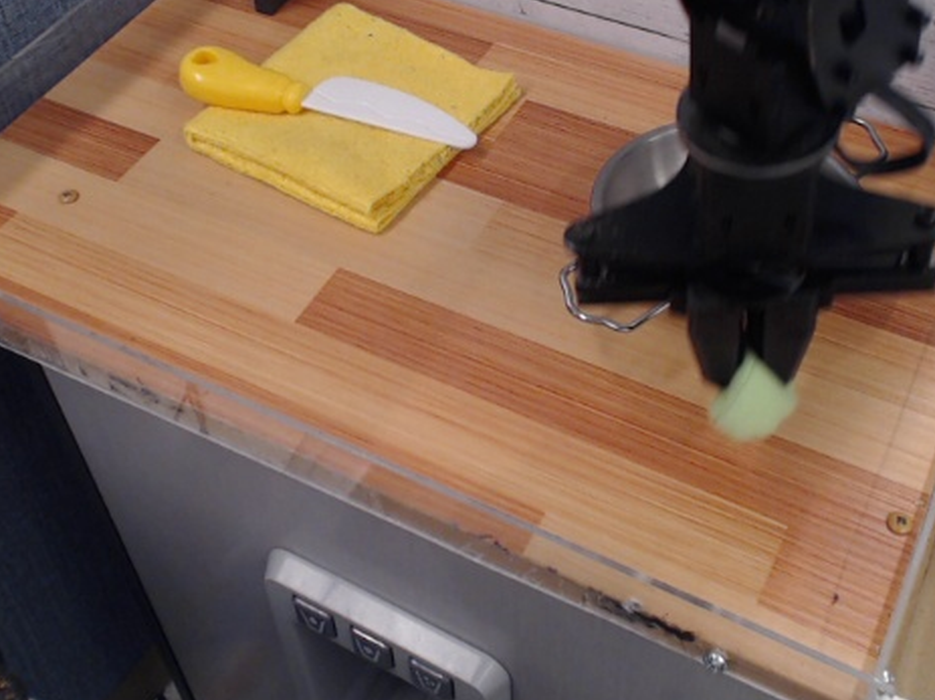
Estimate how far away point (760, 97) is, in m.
0.281
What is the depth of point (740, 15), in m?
0.278
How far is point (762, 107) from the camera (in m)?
0.283
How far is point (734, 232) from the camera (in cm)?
32.4
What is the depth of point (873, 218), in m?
0.335
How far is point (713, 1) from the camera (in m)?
0.282
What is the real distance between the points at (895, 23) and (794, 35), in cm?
2.5
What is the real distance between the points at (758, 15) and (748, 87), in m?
0.017
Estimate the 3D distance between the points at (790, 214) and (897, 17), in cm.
6.2
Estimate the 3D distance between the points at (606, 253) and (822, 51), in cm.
9.8
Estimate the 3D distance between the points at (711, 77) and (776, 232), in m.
0.054
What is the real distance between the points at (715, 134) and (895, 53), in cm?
4.6
